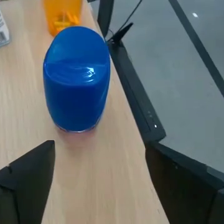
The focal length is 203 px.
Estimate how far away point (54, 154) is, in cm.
10.2
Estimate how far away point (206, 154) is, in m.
1.15
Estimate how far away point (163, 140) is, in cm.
116.7
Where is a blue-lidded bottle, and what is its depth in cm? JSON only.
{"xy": [76, 77], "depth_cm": 11.2}
